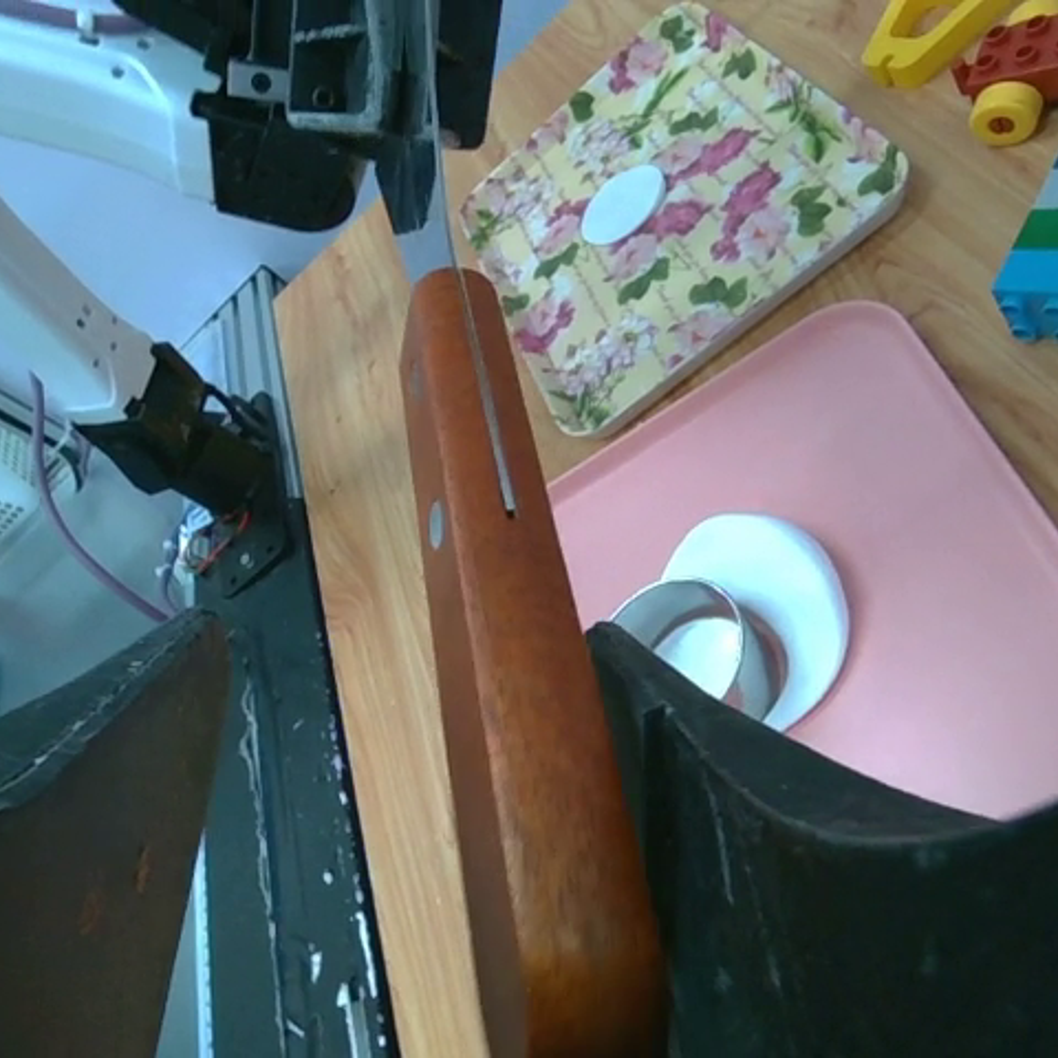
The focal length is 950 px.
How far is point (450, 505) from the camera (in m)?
0.12
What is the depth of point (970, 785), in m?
0.32
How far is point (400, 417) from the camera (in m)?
0.67
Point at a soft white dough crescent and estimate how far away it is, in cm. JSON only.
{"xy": [746, 552], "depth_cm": 40.2}
